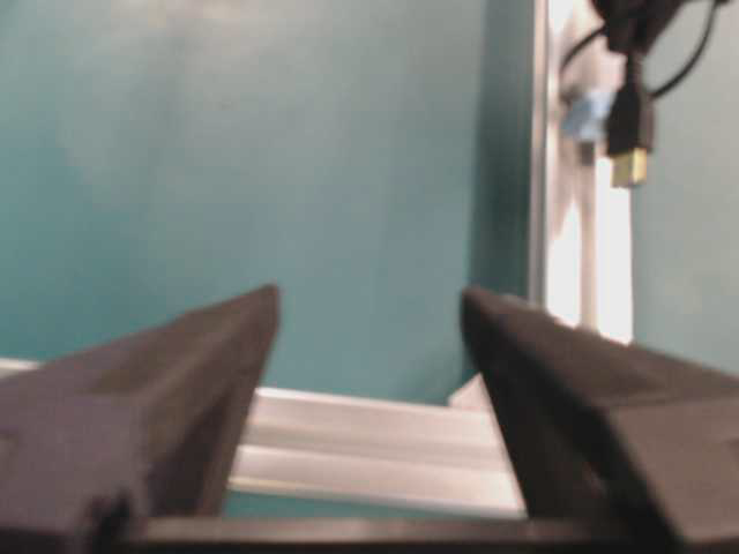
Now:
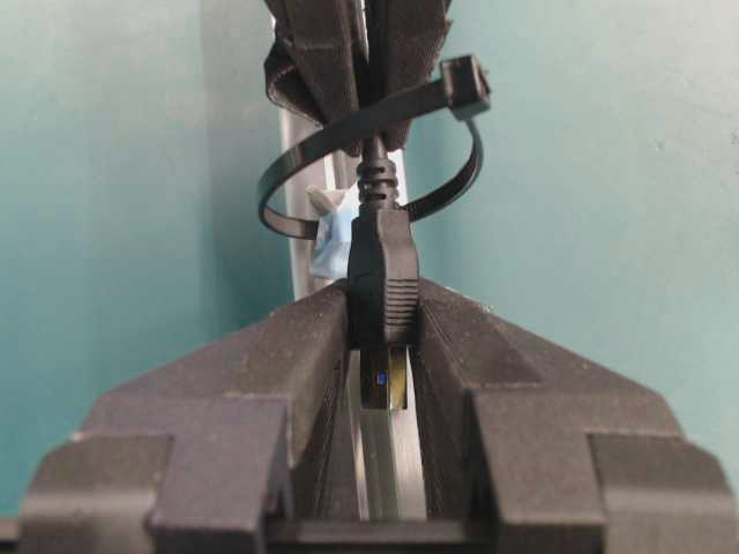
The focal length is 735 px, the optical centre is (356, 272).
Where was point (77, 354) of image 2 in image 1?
[381, 167]
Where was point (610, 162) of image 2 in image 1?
[736, 134]
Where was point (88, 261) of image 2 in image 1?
[395, 116]
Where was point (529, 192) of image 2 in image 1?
[682, 139]
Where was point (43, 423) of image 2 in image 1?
[353, 201]
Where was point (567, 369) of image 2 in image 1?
on the gripper
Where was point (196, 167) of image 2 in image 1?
[470, 78]
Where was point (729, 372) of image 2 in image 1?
out of view
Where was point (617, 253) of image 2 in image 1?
[735, 187]
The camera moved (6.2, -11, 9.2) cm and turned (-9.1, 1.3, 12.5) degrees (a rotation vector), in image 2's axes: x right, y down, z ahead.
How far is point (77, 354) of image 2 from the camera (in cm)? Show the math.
Same point in image 1: (381, 167)
Lens distortion: small
With the camera's turn undone = (381, 167) rotated by (9.1, -1.3, -12.5) degrees = (328, 44)
Parallax in y = 44 − 354 = -310 px
Pixels from centre = 44 − 272 = -228 px
Depth = (focal length × move down − pixels from centre × move ahead) / parallax = (735 × (-11) − (-228) × 9.2) / (-310) = (-8085 − (-2097.6)) / (-310) = -5987.4 / (-310) = 19.3 cm
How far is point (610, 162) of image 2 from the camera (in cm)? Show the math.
Same point in image 1: (736, 134)
Lens distortion: small
With the camera's turn undone = (736, 134) rotated by (9.1, -1.3, -12.5) degrees = (681, -71)
Parallax in y = -71 − 162 = -233 px
Pixels from centre = -71 − 272 = -343 px
Depth = (focal length × move down − pixels from centre × move ahead) / parallax = (735 × (-11) − (-343) × 9.2) / (-233) = (-8085 − (-3155.6)) / (-233) = -4929.4 / (-233) = 21.2 cm
